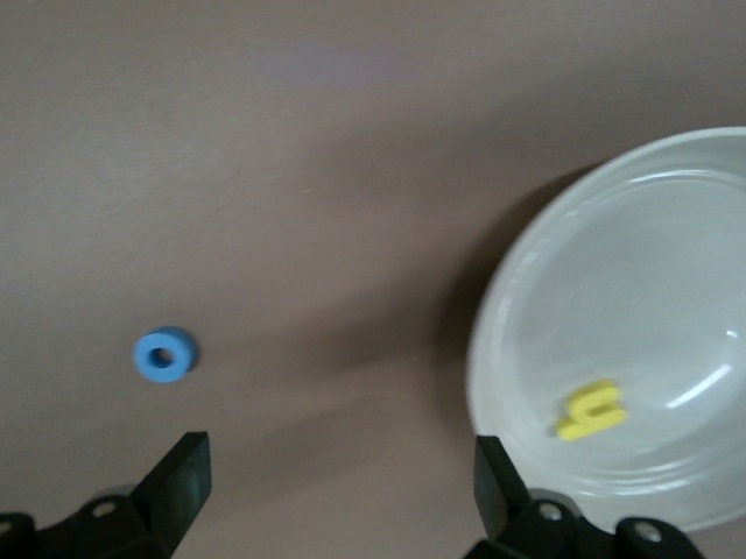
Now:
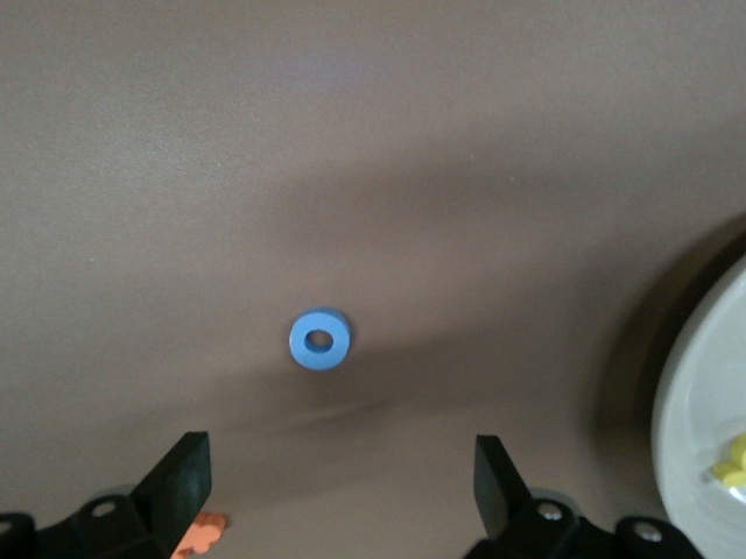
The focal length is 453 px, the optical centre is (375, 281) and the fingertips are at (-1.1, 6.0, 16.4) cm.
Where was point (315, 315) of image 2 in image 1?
[151, 335]
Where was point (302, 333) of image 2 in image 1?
[144, 353]
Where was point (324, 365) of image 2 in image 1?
[171, 377]
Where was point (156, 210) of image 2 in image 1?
out of view
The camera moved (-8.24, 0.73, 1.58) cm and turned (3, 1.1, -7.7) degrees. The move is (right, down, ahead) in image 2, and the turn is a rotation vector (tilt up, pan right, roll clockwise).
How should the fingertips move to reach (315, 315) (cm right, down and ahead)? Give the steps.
Same point in image 1: (151, 335)
Lens distortion: small
Without the rotation = (151, 335) rotated by (-3, -1.1, 7.7) degrees = (132, 328)
Disparity in x = 132 − 315 = -183 px
Pixels from centre = 132 − 375 = -243 px
Depth = (focal length × move right − pixels from centre × move ahead) ÷ disparity = (453 × (-8.24) − (-243) × 1.58) ÷ (-183) = (-3732.72 − (-383.94)) ÷ (-183) = -3348.78 ÷ (-183) = 18.3 cm
Right of the camera = (x − centre x) × depth ÷ focal length = (315 − 375) × 18.3 ÷ 453 = -2.4 cm
Down from the camera = (y − centre y) × depth ÷ focal length = (315 − 281) × 18.3 ÷ 453 = 1.4 cm
From the fingertips = (right, down, depth) − fingertips = (-2.4, 1.4, 18.3) − (-1.1, 6.0, 16.4) = (-1.3, -4.6, 1.9) cm
Between the fingers? no
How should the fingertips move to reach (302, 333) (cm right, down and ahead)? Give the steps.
Same point in image 1: (144, 353)
Lens distortion: small
Without the rotation = (144, 353) rotated by (-3, -1.1, 7.7) degrees = (122, 345)
Disparity in x = 122 − 302 = -180 px
Pixels from centre = 122 − 375 = -253 px
Depth = (focal length × move right − pixels from centre × move ahead) ÷ disparity = (453 × (-8.24) − (-253) × 1.58) ÷ (-180) = (-3732.72 − (-399.74)) ÷ (-180) = -3332.98 ÷ (-180) = 18.5 cm
Right of the camera = (x − centre x) × depth ÷ focal length = (302 − 375) × 18.5 ÷ 453 = -3.0 cm
Down from the camera = (y − centre y) × depth ÷ focal length = (333 − 281) × 18.5 ÷ 453 = 2.1 cm
From the fingertips = (right, down, depth) − fingertips = (-3.0, 2.1, 18.5) − (-1.1, 6.0, 16.4) = (-1.9, -3.9, 2.1) cm
Between the fingers? no
